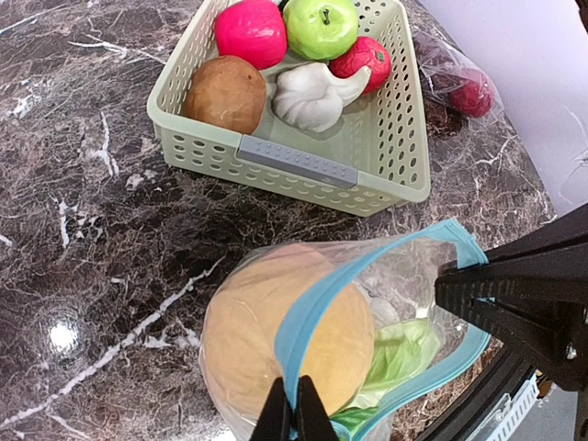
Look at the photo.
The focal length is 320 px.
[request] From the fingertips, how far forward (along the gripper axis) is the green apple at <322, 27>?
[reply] Approx. 24.0 cm.
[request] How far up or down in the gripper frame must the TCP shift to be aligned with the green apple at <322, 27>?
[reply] Go 14.9 cm up.
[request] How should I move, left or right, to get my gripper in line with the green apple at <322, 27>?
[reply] Right, that's it.
